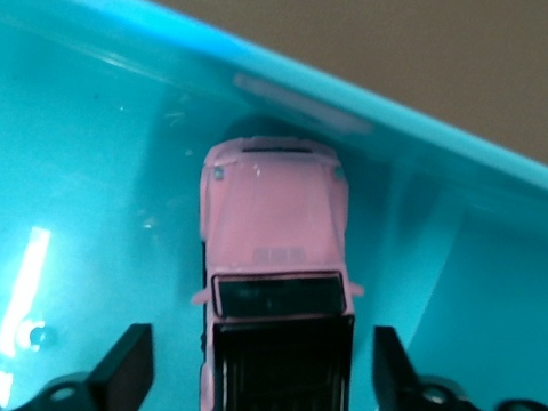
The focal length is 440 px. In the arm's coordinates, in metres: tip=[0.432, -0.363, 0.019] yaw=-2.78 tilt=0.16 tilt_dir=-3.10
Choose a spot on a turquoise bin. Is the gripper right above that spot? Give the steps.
Turquoise bin: pixel (83, 98)
Spot straight below the gripper: (266, 341)
Error right in the picture ≈ -0.061 m
Error up in the picture ≈ 0.089 m
Picture right, in the arm's axes = (cos(yaw), sin(yaw)) = (cos(-2.78), sin(-2.78)) = (-0.935, -0.354)
Picture up, in the arm's axes = (-sin(yaw), cos(yaw)) = (0.354, -0.935)
Move = error right × picture right + error up × picture up = -0.061 × (-0.935, -0.354) + 0.089 × (0.354, -0.935) = (0.089, -0.062) m
Target = tip + move = (0.432, -0.363) + (0.089, -0.062) = (0.521, -0.425) m
Length of the move = √(0.089² + (-0.062)²) = 0.108 m
Lined up (within 0.02 m)? 0.108 ≥ 0.02, so no
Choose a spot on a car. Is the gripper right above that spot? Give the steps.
Car: pixel (276, 292)
Spot straight below the gripper: (266, 341)
Error right in the picture ≈ 0.001 m
Error up in the picture ≈ 0.030 m
Picture right, in the arm's axes = (cos(yaw), sin(yaw)) = (cos(-2.78), sin(-2.78)) = (-0.935, -0.354)
Picture up, in the arm's axes = (-sin(yaw), cos(yaw)) = (0.354, -0.935)
Move = error right × picture right + error up × picture up = 0.001 × (-0.935, -0.354) + 0.030 × (0.354, -0.935) = (0.010, -0.028) m
Target = tip + move = (0.432, -0.363) + (0.010, -0.028) = (0.442, -0.391) m
Length of the move = √(0.010² + (-0.028)²) = 0.030 m
Lined up (within 0.02 m)? 0.030 ≥ 0.02, so no
